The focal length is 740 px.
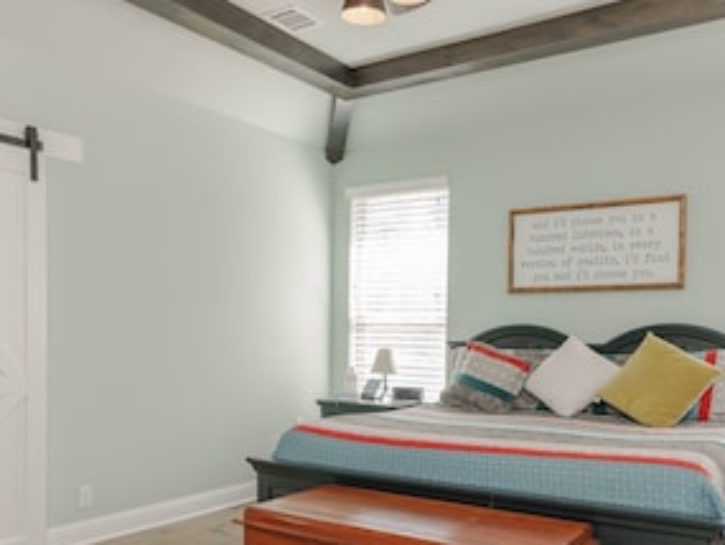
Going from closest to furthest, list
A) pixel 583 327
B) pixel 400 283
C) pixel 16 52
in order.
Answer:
1. pixel 16 52
2. pixel 583 327
3. pixel 400 283

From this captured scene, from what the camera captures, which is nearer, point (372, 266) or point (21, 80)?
point (21, 80)

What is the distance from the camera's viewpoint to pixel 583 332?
4977 millimetres

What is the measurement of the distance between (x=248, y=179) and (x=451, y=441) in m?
2.94

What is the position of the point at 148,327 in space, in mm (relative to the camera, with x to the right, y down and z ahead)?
(-1350, 355, 4600)

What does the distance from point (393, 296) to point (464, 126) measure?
1403 millimetres

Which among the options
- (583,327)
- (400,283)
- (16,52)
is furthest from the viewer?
(400,283)

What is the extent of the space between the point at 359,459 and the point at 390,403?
2.12m

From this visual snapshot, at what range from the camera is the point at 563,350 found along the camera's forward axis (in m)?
4.62

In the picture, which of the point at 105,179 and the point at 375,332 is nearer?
the point at 105,179

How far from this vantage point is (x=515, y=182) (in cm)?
534

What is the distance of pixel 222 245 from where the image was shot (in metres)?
5.16

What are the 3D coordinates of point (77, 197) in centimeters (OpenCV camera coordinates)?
(-163, -42, 422)

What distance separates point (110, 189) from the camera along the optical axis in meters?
4.41

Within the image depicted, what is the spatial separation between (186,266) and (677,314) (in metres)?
3.15

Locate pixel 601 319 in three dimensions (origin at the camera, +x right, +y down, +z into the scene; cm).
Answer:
(157, 33, 493)

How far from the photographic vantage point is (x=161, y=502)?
4571 mm

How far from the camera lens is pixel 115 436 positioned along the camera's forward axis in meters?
4.34

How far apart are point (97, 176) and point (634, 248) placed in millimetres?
3361

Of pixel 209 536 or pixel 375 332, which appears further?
pixel 375 332

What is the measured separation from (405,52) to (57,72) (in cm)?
220

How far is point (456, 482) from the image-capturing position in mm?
2941

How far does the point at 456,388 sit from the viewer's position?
459cm
